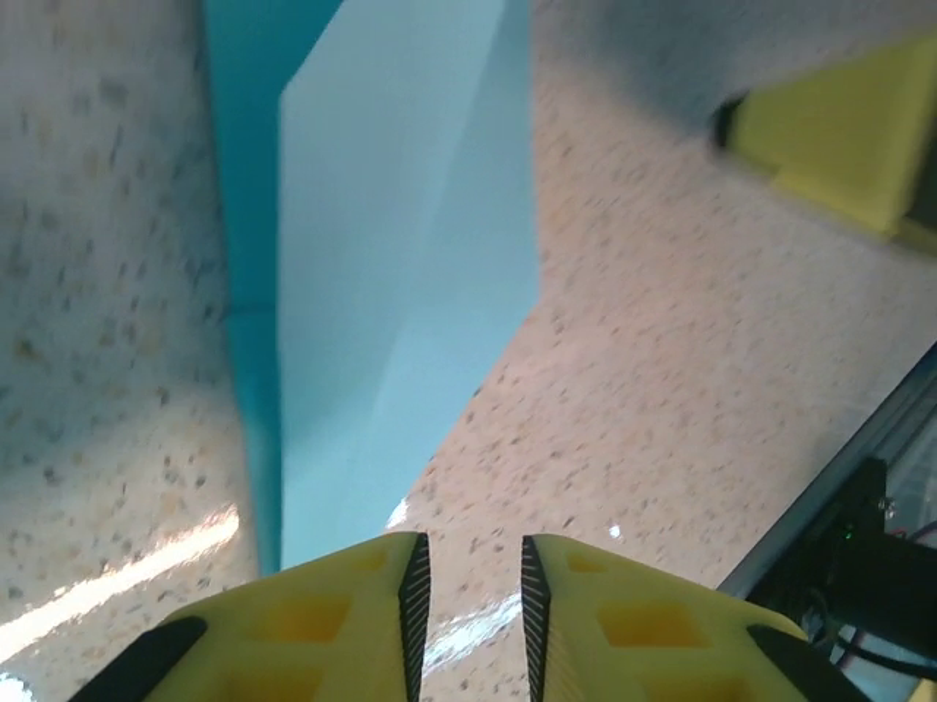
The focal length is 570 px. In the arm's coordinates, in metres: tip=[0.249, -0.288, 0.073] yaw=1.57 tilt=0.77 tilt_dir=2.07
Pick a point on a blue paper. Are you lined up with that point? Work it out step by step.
Blue paper: at (407, 233)
Going straight down, the gripper lands at: (308, 460)
Gap right in the image ~ 0.030 m
Gap up in the image ~ 0.057 m
Image right, in the arm's axes = (cos(yaw), sin(yaw)) = (cos(1.57), sin(1.57)) = (0.001, 1.000)
Image up, in the arm's axes = (-sin(yaw), cos(yaw)) = (-1.000, 0.001)
Move = gap right * image right + gap up * image up = 0.030 * (0.001, 1.000) + 0.057 * (-1.000, 0.001) = (-0.057, 0.030) m
New position = tip + move = (0.249, -0.288) + (-0.057, 0.030) = (0.192, -0.258) m
Length of the move = sqrt((-0.057)**2 + 0.030**2) = 0.064 m
Lined up (within 0.02 m)? 0.064 >= 0.02, so no
